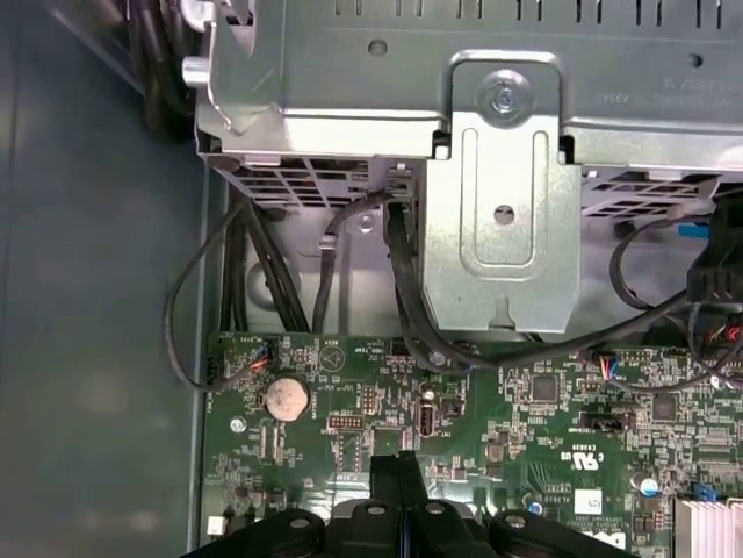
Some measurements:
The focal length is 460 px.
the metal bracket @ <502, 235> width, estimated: 5cm.
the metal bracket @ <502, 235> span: 8cm.
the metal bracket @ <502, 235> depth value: 14cm.
